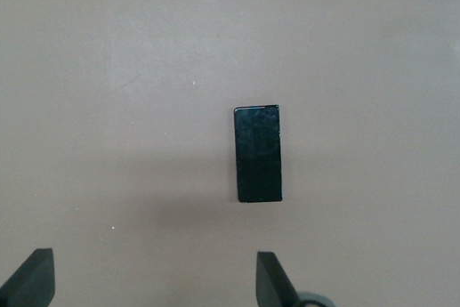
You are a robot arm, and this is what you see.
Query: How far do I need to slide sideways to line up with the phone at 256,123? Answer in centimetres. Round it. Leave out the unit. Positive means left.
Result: -14
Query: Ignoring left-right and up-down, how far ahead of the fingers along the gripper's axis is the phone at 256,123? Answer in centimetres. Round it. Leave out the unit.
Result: 39
